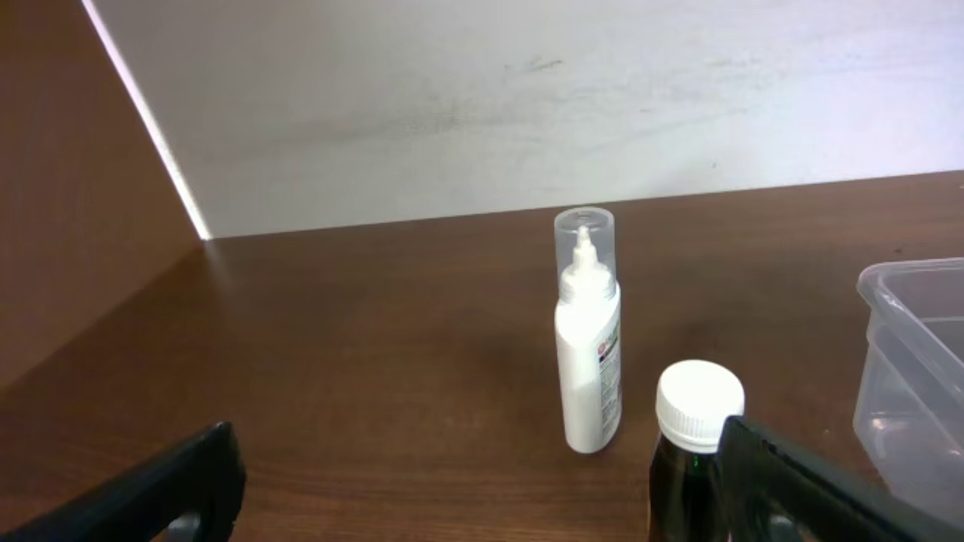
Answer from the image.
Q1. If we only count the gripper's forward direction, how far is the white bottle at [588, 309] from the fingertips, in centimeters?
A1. Approx. 14.2 centimetres

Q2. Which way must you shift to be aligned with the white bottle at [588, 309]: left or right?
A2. Right

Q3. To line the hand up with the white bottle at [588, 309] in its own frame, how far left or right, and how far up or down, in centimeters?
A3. 5.3 centimetres to the right, then 5.3 centimetres down

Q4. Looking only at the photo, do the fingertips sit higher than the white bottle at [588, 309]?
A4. No

